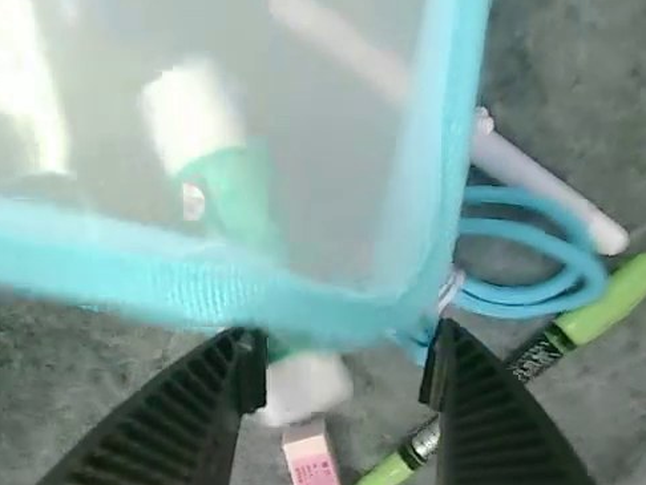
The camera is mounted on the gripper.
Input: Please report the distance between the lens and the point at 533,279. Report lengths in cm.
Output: It's 21.9 cm away.
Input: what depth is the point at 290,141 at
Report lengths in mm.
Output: I'd say 198 mm.
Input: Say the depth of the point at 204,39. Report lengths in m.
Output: The point at 204,39 sits about 0.203 m away.
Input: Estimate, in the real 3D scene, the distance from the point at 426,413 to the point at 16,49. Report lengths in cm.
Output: Straight line: 19.6 cm.
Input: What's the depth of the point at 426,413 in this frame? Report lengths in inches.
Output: Maybe 9.0 in.
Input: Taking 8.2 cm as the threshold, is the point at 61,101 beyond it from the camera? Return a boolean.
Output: True
